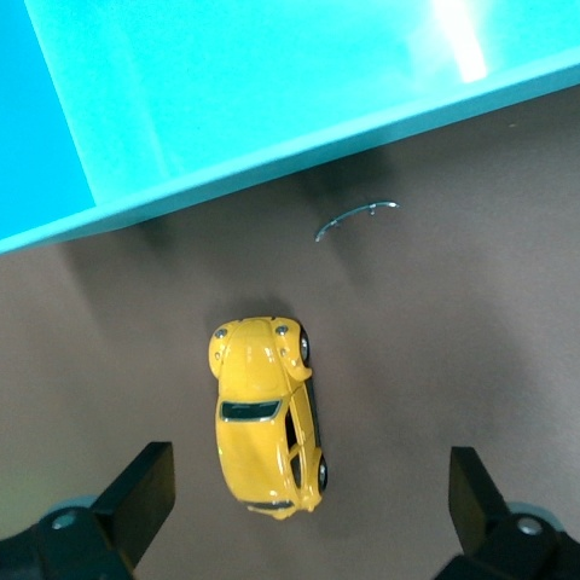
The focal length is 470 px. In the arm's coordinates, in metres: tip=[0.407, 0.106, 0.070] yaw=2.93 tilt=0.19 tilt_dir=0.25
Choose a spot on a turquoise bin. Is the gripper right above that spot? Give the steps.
Turquoise bin: at (105, 115)
Going straight down, the gripper lands at: (348, 390)
Offset right in the image ≈ -0.119 m
Offset up in the image ≈ 0.140 m
Image right, in the arm's axes = (cos(yaw), sin(yaw)) = (cos(2.93), sin(2.93)) = (-0.978, 0.210)
Image up, in the arm's axes = (-sin(yaw), cos(yaw)) = (-0.210, -0.978)
Move = offset right * image right + offset up * image up = -0.119 * (-0.978, 0.210) + 0.140 * (-0.210, -0.978) = (0.087, -0.162) m
Target = tip + move = (0.407, 0.106) + (0.087, -0.162) = (0.494, -0.056) m
Distance to move = sqrt(0.087^2 + (-0.162)^2) = 0.184 m
Lined up (within 0.02 m)? 0.184 >= 0.02, so no
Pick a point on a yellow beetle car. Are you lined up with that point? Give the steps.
Yellow beetle car: at (270, 447)
Going straight down, the gripper lands at: (348, 390)
Offset right in the image ≈ -0.031 m
Offset up in the image ≈ -0.016 m
Image right, in the arm's axes = (cos(yaw), sin(yaw)) = (cos(2.93), sin(2.93)) = (-0.978, 0.210)
Image up, in the arm's axes = (-sin(yaw), cos(yaw)) = (-0.210, -0.978)
Move = offset right * image right + offset up * image up = -0.031 * (-0.978, 0.210) + (-0.016) * (-0.210, -0.978) = (0.034, 0.009) m
Target = tip + move = (0.407, 0.106) + (0.034, 0.009) = (0.441, 0.115) m
Distance to move = sqrt(0.034^2 + 0.009^2) = 0.035 m
Lined up (within 0.02 m)? 0.035 >= 0.02, so no
